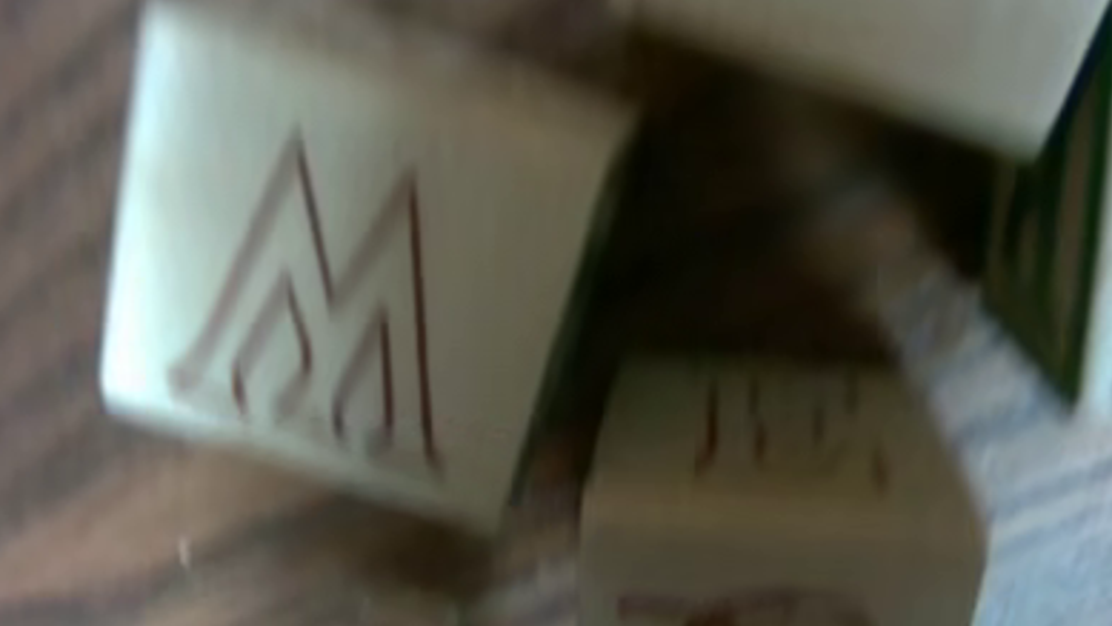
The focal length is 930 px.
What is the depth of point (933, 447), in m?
0.082
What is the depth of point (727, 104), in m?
0.086
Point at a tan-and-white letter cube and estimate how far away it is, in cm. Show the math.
Position in the image: (367, 167)
Edge pixels: (123, 177), (562, 317)
Size in pixels = √((562 − 123)² + (317 − 177)²) = 461 px
Actual size ≈ 3.0 cm
Depth = focal length × actual size ÷ size in pixels = 930 × 3.0 ÷ 461 = 6.1 cm
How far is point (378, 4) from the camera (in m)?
0.084
